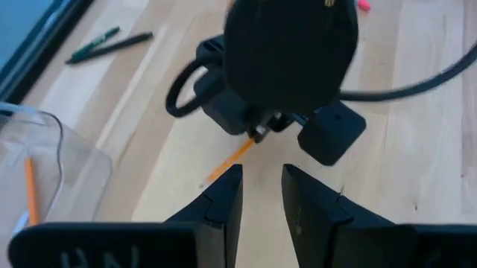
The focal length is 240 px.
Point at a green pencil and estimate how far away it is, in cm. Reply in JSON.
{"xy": [108, 34], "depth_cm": 40.3}
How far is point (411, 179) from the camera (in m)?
0.302
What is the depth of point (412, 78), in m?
0.353
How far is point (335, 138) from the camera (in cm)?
20.1
